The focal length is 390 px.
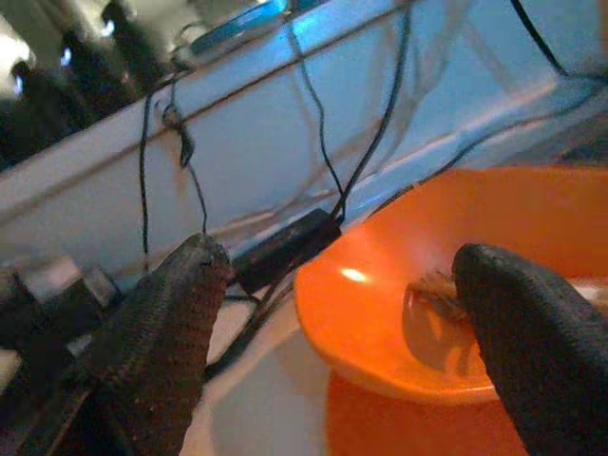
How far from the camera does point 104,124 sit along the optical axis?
0.409 m

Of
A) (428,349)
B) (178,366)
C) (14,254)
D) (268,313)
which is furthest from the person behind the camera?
(14,254)

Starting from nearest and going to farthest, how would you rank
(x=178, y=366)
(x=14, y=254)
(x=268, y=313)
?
1. (x=178, y=366)
2. (x=268, y=313)
3. (x=14, y=254)

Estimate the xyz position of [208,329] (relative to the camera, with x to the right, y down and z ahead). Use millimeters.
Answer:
(-23, 23, 88)

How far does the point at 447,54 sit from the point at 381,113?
0.331 ft

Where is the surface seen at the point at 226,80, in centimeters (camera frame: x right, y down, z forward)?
(-8.8, -16.0, 40.6)

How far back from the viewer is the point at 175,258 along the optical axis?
8.4cm

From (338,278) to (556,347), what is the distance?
0.209 meters

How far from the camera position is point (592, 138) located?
15.17 inches

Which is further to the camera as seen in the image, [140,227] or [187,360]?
[140,227]

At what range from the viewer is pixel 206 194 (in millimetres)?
455

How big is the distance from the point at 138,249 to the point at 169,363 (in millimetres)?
440

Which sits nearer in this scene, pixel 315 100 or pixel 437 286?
pixel 437 286

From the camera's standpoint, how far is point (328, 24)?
15.72 inches

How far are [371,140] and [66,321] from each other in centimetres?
38.6

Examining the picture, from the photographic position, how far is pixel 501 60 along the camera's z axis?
0.452m

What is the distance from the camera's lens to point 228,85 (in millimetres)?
408

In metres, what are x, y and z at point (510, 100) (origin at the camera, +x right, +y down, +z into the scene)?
(0.241, -0.157, 0.458)

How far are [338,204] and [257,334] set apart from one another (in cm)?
18.4

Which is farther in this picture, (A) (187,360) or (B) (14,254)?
(B) (14,254)

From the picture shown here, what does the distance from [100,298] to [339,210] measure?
282mm

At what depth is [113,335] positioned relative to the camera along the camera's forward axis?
0.062 m

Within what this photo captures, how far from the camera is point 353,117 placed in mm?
448
